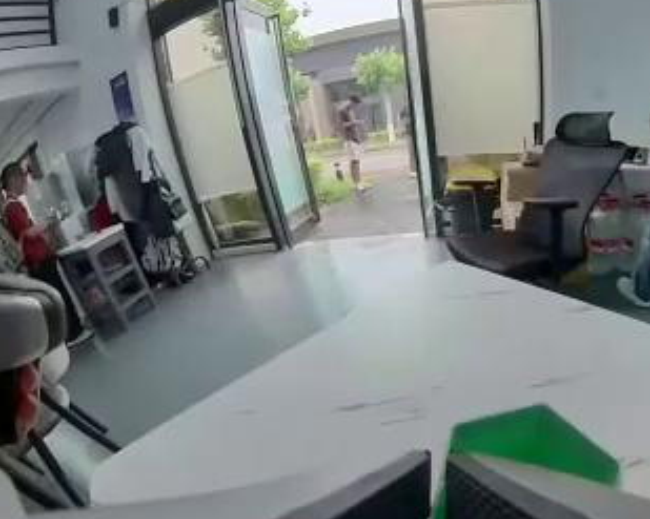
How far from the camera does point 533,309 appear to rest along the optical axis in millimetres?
404

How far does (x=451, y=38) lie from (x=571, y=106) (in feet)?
3.50

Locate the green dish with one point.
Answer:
(531, 446)

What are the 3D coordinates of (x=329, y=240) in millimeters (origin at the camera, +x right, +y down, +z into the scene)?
(39, -193, 3335)

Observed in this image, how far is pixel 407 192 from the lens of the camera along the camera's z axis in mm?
3065

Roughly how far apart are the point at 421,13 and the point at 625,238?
2270 mm

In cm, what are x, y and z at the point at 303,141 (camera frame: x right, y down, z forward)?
(-25.9, -124.2, 344.9)

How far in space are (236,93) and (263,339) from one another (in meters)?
2.23

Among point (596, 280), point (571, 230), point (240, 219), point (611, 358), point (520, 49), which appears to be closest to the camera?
point (611, 358)

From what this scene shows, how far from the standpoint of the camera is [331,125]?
126.72 inches

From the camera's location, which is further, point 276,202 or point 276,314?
point 276,202

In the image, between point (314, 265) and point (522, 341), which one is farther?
point (314, 265)

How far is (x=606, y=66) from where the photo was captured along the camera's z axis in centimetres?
147.4

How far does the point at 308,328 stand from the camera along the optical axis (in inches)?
78.91

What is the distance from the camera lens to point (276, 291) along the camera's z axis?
2.59 metres

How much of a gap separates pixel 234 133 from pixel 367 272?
1.91 meters

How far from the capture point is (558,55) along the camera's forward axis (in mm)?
1629

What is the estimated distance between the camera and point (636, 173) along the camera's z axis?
1.34m
